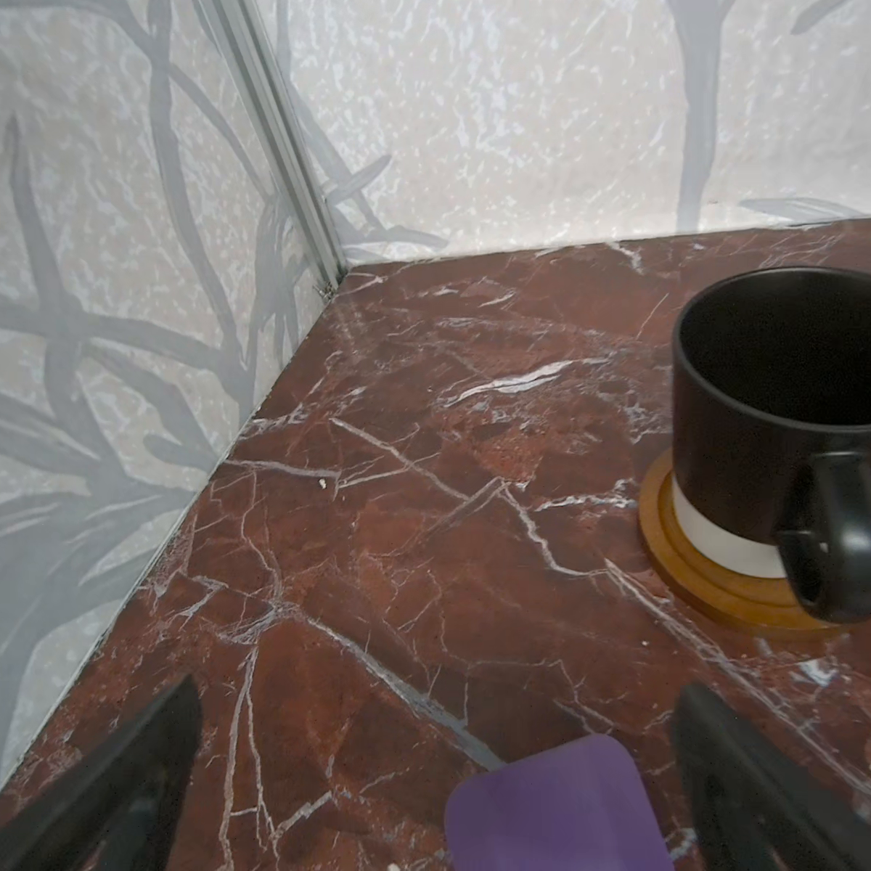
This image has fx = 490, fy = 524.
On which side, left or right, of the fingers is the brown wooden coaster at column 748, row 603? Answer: Right.
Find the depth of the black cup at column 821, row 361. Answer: 21.4 cm.
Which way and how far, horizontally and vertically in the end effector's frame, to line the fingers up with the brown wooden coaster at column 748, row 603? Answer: Right: 14.2 cm and down: 7.3 cm.
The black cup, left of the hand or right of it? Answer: Right.
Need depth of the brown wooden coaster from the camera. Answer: 21.7 cm.
